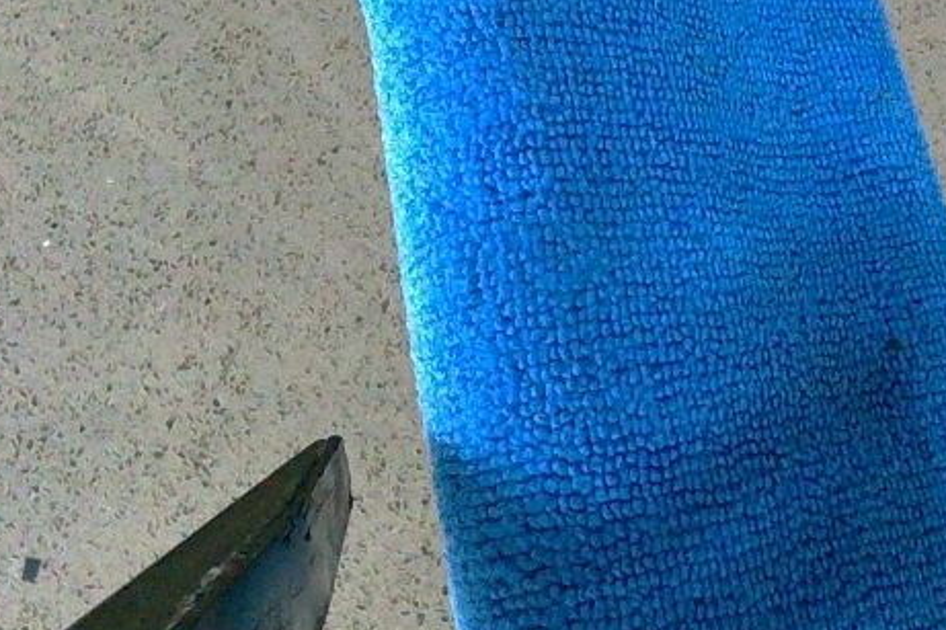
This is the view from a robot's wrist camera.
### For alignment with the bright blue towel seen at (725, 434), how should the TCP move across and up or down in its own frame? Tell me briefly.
About 0.7 centimetres to the right and 0.4 centimetres up.

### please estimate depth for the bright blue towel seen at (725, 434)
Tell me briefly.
Somewhere near 10.2 centimetres.

